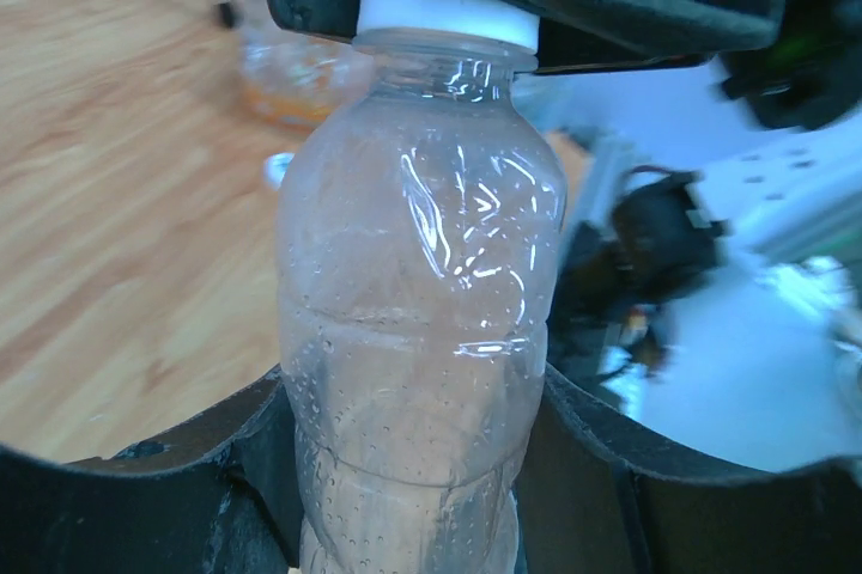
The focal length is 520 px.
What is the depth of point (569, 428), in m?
0.088
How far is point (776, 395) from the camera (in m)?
0.571
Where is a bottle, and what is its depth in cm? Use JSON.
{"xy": [424, 190], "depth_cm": 8.3}
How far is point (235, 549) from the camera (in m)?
0.076
